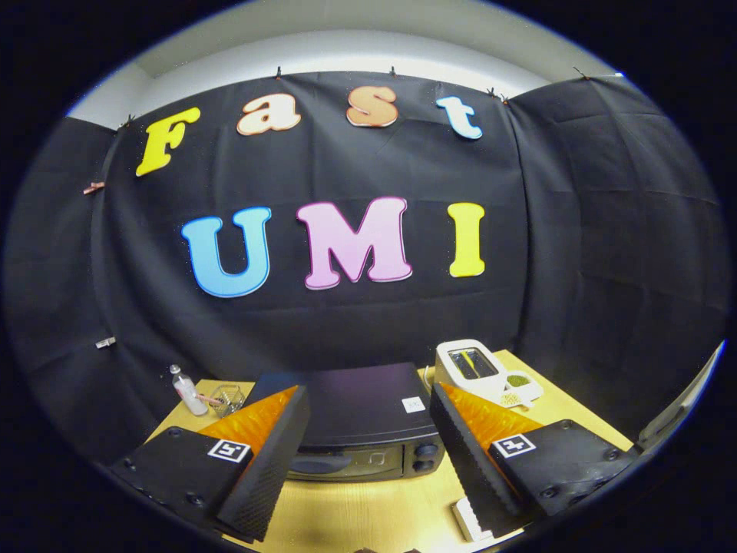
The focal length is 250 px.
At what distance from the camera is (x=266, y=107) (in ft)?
2.391

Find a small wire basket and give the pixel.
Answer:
(226, 399)

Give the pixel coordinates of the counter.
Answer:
(357, 511)

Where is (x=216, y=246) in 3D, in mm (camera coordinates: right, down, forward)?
(-532, -128, 766)

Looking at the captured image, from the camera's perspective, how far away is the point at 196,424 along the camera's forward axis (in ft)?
1.386

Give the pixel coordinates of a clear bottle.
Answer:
[188,392]

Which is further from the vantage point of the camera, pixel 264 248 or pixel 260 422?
pixel 264 248

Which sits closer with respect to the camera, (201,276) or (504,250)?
(201,276)

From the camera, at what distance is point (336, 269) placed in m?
0.854

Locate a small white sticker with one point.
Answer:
(414, 405)

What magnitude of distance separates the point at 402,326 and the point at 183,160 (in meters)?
1.174

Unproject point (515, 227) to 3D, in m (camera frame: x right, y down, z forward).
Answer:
(0.652, -0.255, 0.965)

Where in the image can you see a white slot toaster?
(471, 367)

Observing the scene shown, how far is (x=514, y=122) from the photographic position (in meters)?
0.864

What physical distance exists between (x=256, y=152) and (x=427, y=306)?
3.034ft

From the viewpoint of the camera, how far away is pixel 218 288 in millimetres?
779

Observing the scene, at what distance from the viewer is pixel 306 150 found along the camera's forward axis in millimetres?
788

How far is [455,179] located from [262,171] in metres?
0.732

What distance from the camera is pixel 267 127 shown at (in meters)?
0.748

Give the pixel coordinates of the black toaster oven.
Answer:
(365, 419)

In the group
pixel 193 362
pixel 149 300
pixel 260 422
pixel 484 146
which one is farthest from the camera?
pixel 484 146

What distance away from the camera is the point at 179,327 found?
0.743 metres

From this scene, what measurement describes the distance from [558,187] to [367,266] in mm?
924
